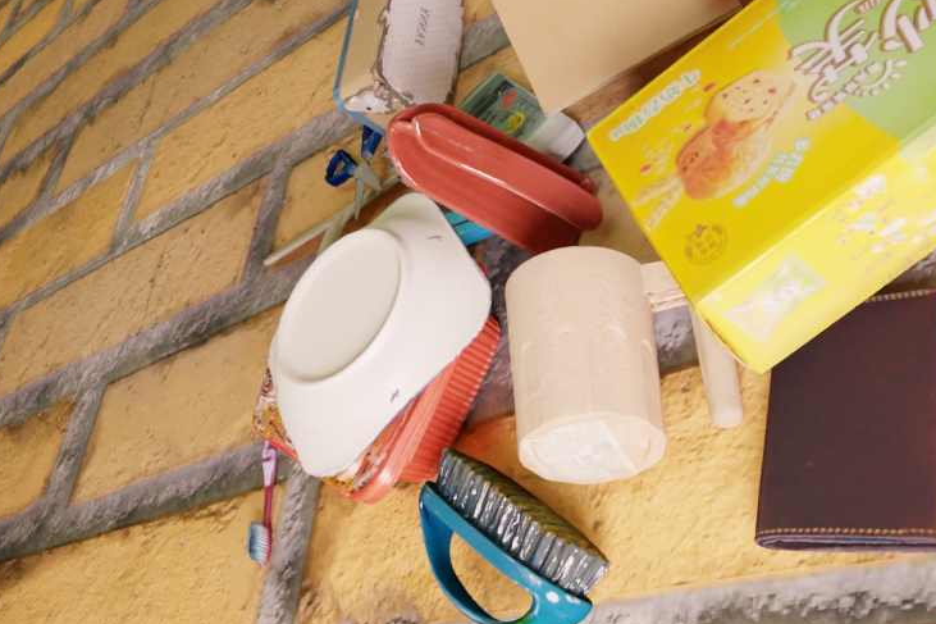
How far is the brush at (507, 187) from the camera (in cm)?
74.3
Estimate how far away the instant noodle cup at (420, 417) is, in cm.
78.2
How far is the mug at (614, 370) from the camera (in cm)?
64.0
